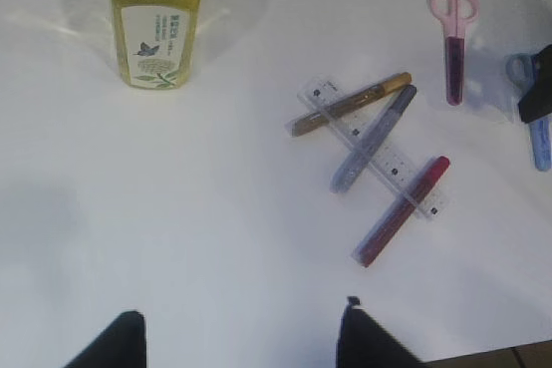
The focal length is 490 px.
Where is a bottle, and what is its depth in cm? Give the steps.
Position in the image: (154, 23)
Endpoints: (116, 41), (192, 41)
Apparent span = 192 - 116 = 76 px
Physical span ≈ 5.4 cm
Depth = focal length * physical span / apparent span = 490 * 5.4 / 76 = 34.8 cm
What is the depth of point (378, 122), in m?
0.457
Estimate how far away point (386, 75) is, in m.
0.472
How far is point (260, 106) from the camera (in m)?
0.444
